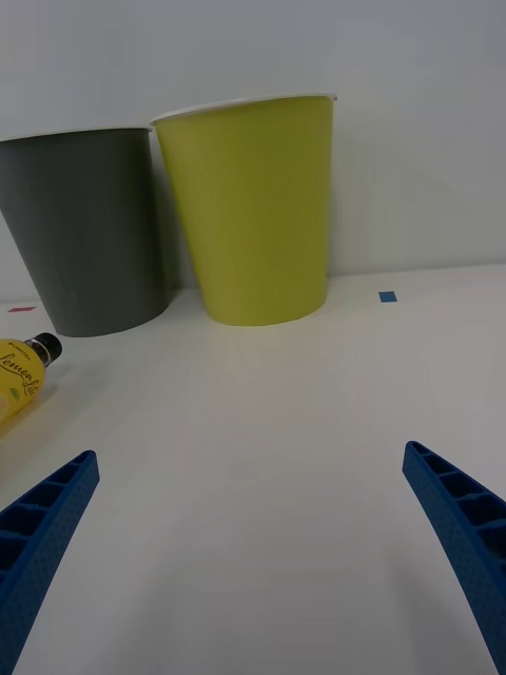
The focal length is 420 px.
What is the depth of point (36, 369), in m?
0.365
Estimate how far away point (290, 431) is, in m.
0.298
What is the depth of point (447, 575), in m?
0.187
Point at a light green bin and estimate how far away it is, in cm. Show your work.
Location: (257, 211)
Opposite edges: (243, 103), (267, 325)
Apparent size = √((267 - 243)² + (325 - 103)²) = 223 px
Real size ≈ 22.9 cm
Distance = focal length × real size / apparent size = 420 × 22.9 / 223 = 43.1 cm
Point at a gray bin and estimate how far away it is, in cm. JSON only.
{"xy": [94, 227], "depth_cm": 46.5}
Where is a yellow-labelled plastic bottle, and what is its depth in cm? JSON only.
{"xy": [18, 382], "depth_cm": 34.5}
